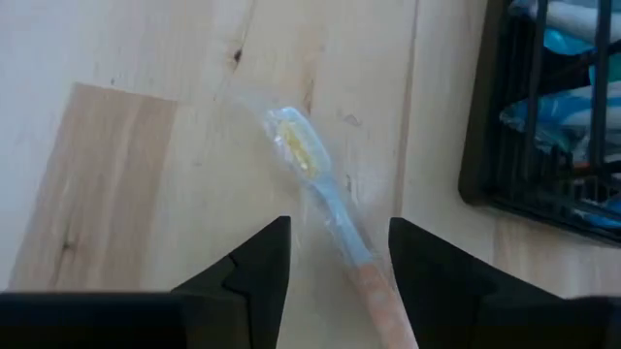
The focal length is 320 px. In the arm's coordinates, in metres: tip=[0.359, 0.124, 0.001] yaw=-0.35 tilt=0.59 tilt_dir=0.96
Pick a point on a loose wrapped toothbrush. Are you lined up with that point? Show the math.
Loose wrapped toothbrush: pixel (325, 209)
Where the gripper would land: (330, 231)
Gap right in the picture ≈ -0.002 m
Gap up in the picture ≈ 0.008 m
Picture right, in the arm's axes = (cos(yaw), sin(yaw)) = (cos(-0.35), sin(-0.35)) = (0.939, -0.343)
Picture up, in the arm's axes = (-sin(yaw), cos(yaw)) = (0.343, 0.939)
Move = gap right × picture right + gap up × picture up = -0.002 × (0.939, -0.343) + 0.008 × (0.343, 0.939) = (0.001, 0.008) m
Goal = tip + move = (0.359, 0.124) + (0.001, 0.008) = (0.360, 0.132) m
Length of the move = √(0.001² + 0.008²) = 0.008 m
Lined up (within 0.02 m)? 0.008 < 0.02, so yes
